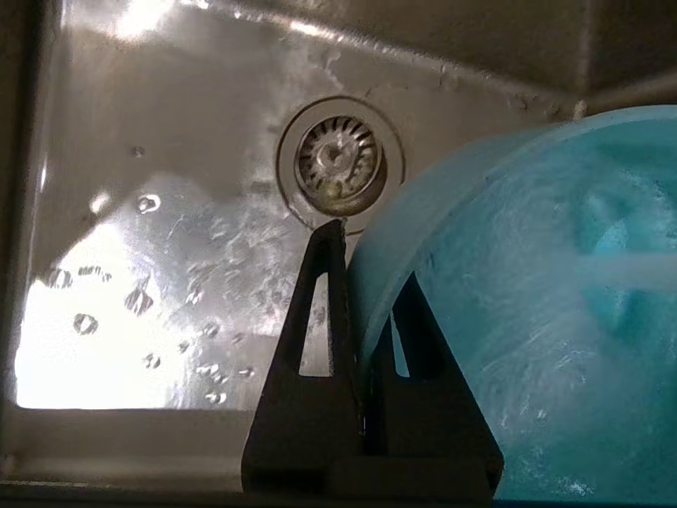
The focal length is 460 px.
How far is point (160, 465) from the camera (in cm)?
35.1
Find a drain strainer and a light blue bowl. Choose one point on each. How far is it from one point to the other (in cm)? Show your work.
Drain strainer: pixel (340, 161), depth: about 37.6 cm
Light blue bowl: pixel (609, 369), depth: about 15.3 cm
Difference across the image: about 13.8 cm
Depth difference = 37.6 - 15.3 = 22.3 cm
Distance = sqrt(difference across the image^2 + depth difference^2) = sqrt(13.8^2 + 22.3^2) = 26.2 cm
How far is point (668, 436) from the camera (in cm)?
14.6
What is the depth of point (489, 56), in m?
0.385
